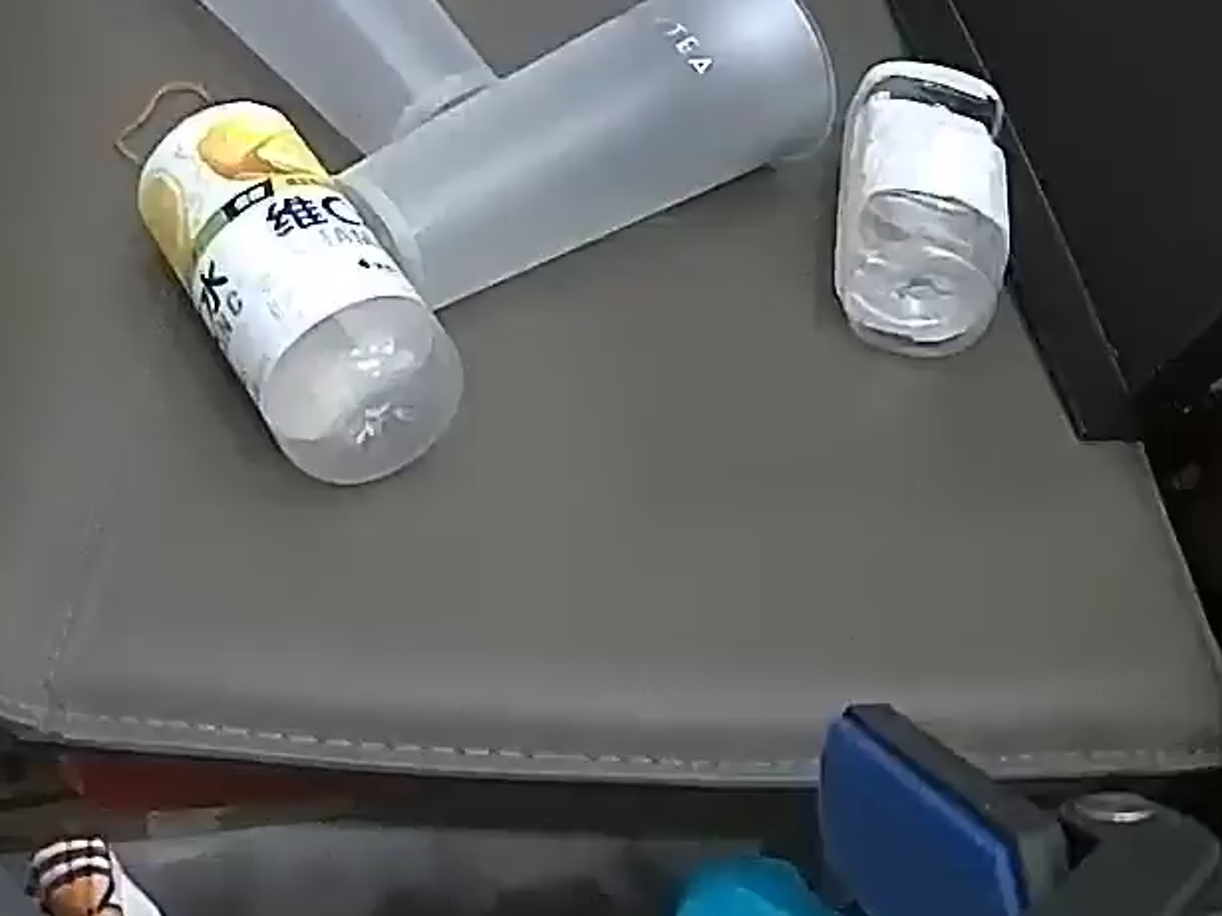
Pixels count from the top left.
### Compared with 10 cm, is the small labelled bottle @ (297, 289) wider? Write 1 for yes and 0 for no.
0

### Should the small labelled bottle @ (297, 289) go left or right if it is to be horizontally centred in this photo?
Right

